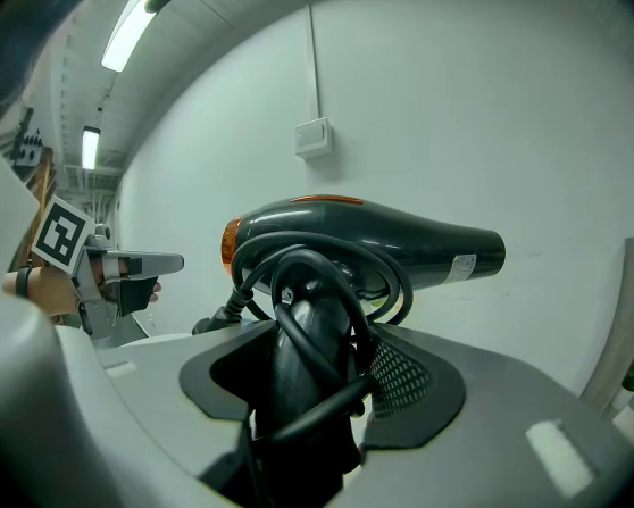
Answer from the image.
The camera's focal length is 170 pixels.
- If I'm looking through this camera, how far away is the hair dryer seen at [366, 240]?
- 10.6 centimeters.
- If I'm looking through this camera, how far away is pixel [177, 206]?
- 74.3 centimeters.
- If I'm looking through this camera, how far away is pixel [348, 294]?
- 9.6 centimeters.
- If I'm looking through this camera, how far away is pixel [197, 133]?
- 63.7 centimeters.
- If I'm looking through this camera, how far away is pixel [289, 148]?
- 42.4 centimeters.
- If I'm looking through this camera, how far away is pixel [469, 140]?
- 24.1 centimeters.
